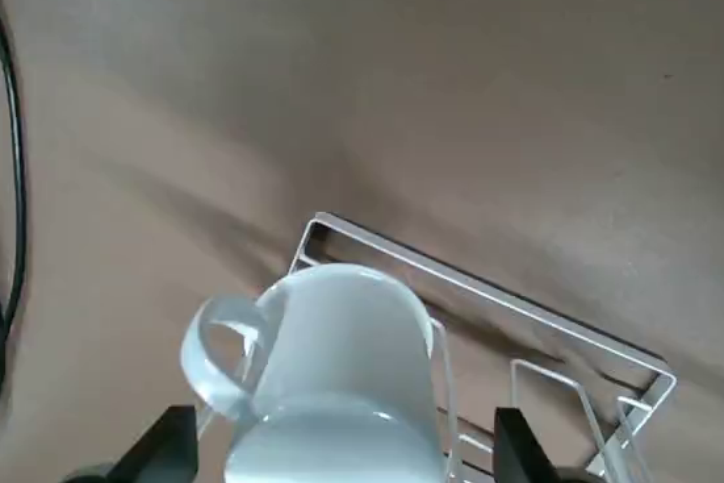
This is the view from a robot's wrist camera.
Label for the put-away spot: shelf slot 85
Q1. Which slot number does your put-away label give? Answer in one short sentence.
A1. The label gives slot 85.

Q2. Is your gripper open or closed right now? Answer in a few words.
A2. It is open.

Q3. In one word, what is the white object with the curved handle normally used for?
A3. Drinking

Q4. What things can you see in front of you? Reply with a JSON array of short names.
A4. ["white mug", "white wire rack", "black cable", "beige surface", "black gripper fingers"]

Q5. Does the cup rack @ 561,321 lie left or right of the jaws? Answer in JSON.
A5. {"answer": "right"}

